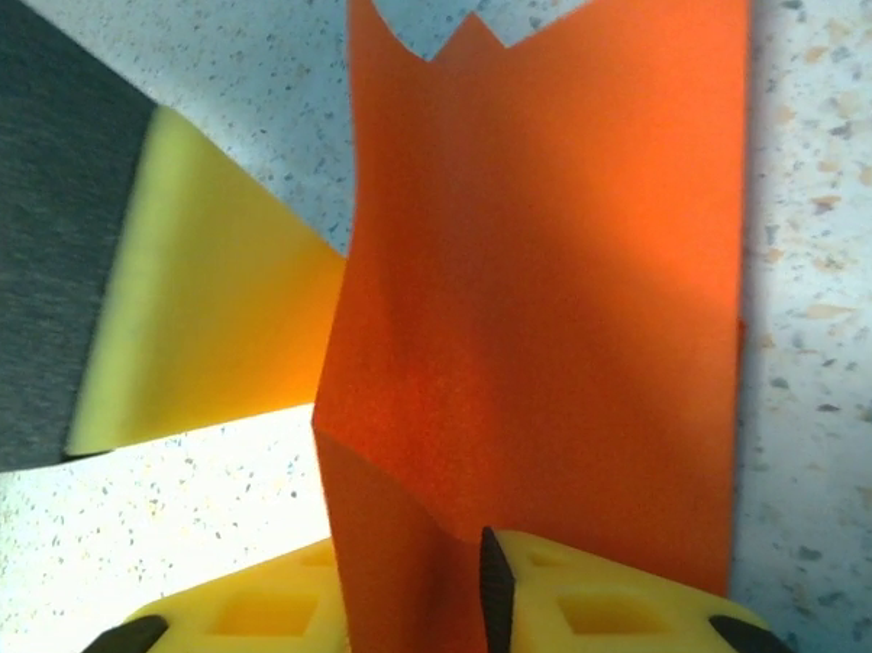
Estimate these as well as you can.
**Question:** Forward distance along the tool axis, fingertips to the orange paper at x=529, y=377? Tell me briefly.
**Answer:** Still 1.9 cm.

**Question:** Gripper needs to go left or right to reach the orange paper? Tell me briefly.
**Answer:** From what I can see, right.

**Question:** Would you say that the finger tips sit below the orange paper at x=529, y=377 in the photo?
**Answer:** Yes.

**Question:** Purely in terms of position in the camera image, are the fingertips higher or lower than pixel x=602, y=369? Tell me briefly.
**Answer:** In the camera image, the fingertips appear lower than pixel x=602, y=369.

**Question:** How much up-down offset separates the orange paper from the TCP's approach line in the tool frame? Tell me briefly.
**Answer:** 2.4 cm up in the wrist view.

